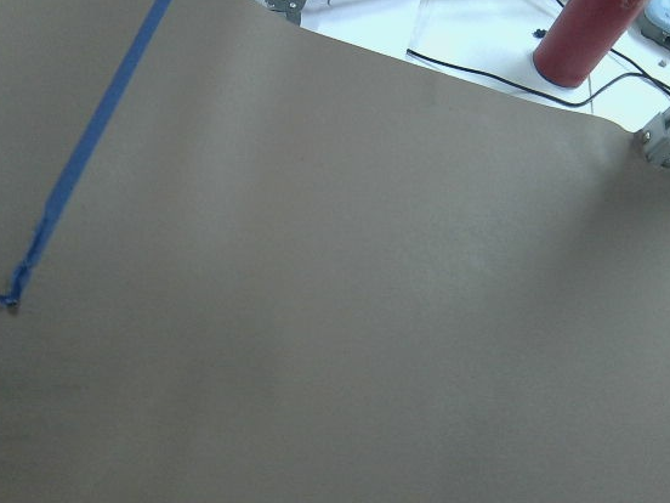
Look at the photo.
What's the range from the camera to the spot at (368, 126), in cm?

Looks like 38 cm.

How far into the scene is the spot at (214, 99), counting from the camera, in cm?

Depth: 36 cm.

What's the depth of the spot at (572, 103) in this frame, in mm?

I'd say 609 mm.

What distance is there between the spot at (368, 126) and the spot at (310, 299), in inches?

Roughly 5 in.

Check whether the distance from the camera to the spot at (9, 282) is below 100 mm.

No.

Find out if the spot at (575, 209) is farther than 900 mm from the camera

No.

